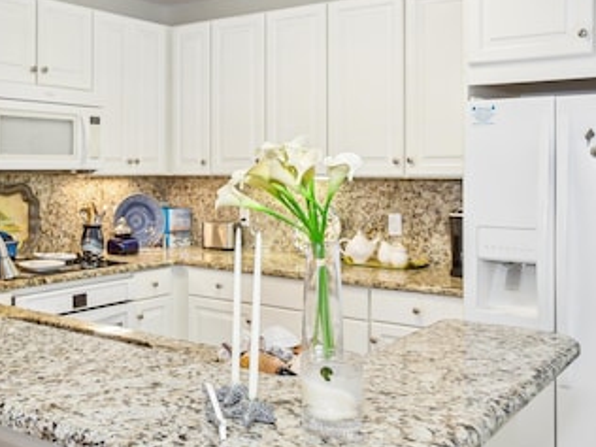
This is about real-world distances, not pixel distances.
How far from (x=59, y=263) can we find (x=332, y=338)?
2.90 m

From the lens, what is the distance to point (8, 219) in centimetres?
388

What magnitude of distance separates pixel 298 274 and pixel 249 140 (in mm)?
958

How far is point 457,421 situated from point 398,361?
338mm

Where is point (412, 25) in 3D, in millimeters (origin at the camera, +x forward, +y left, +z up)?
(3675, -557, 984)

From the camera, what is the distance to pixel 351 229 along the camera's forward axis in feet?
14.0

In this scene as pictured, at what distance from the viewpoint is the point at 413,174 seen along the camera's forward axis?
3.74 meters

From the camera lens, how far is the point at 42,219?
4098 millimetres

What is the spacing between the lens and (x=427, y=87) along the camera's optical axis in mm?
3669

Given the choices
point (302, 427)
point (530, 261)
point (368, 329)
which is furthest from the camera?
point (368, 329)

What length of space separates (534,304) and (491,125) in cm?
71

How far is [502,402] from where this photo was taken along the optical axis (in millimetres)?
1245

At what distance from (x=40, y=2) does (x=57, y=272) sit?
55.8 inches

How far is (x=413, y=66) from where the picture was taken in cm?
369

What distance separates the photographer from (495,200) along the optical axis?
303 cm

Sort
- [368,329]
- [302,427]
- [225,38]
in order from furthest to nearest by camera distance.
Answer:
1. [225,38]
2. [368,329]
3. [302,427]

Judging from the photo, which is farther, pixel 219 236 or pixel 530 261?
pixel 219 236

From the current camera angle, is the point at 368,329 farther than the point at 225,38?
No

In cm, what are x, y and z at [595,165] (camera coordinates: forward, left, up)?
(283, -106, 22)

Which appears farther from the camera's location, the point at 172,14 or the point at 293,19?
the point at 172,14

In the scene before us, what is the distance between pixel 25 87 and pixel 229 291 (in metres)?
1.53

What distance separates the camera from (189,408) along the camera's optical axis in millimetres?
1143

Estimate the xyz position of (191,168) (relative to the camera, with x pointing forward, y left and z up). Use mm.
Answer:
(4447, 657, 337)
